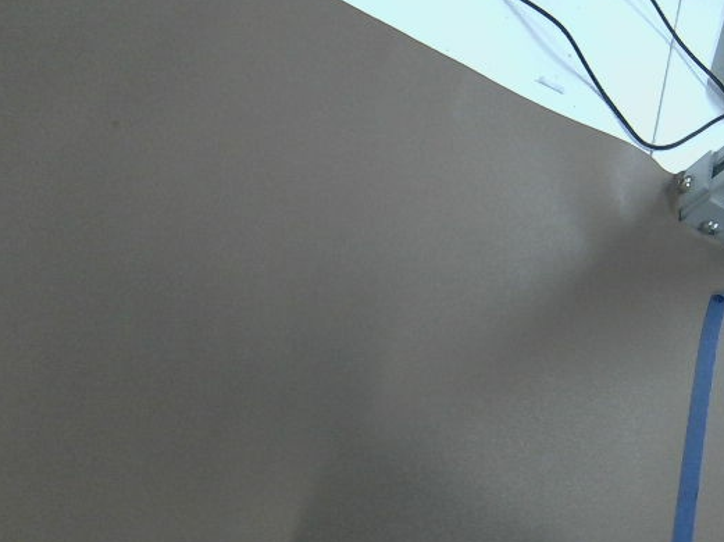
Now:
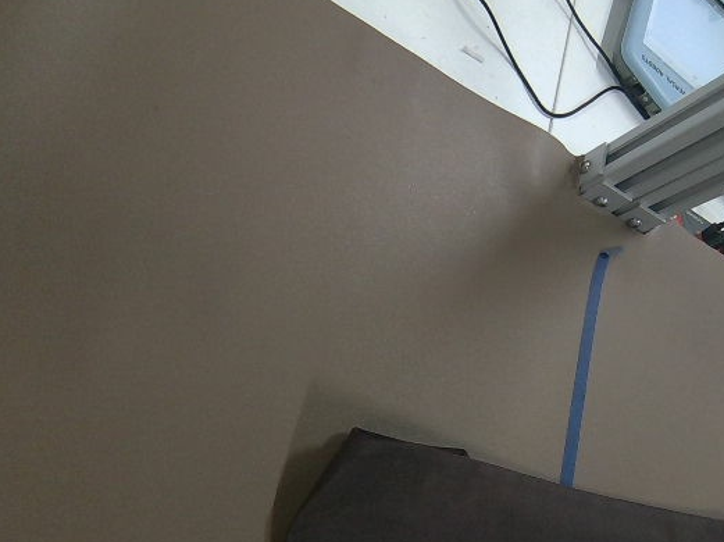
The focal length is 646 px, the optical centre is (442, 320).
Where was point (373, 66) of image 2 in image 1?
[409, 77]
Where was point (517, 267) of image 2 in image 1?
[597, 311]
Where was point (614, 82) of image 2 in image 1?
out of view
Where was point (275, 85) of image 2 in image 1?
[286, 100]
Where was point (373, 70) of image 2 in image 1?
[409, 82]
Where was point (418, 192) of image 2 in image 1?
[463, 220]
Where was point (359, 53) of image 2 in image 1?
[392, 64]
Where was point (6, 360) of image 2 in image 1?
out of view
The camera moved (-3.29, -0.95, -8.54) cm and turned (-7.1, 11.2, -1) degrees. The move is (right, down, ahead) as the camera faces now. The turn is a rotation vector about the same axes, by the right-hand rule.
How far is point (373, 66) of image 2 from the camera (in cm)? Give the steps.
Match in image 1: (409, 77)
Lens distortion: small
Corrected for the turn = (409, 77) rotated by (7.1, -11.2, 1) degrees = (279, -31)
Disparity in y = -31 - 66 = -97 px
Pixels from centre = -31 - 320 = -351 px
Depth = (focal length · move down - pixels from centre · move ahead) / disparity = (646 · (-0.95) - (-351) · (-8.54)) / (-97) = (-613.7 - 2997.54) / (-97) = -3611.24 / (-97) = 37.2 cm
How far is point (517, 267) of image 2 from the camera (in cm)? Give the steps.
Match in image 1: (597, 311)
Lens distortion: small
Corrected for the turn = (597, 311) rotated by (7.1, -11.2, 1) degrees = (469, 233)
Disparity in x = 469 - 517 = -48 px
Pixels from centre = 469 - 442 = 27 px
Depth = (focal length · move right - pixels from centre · move ahead) / disparity = (646 · (-3.29) - 27 · (-8.54)) / (-48) = (-2125.34 - (-230.58)) / (-48) = -1894.76 / (-48) = 39.5 cm
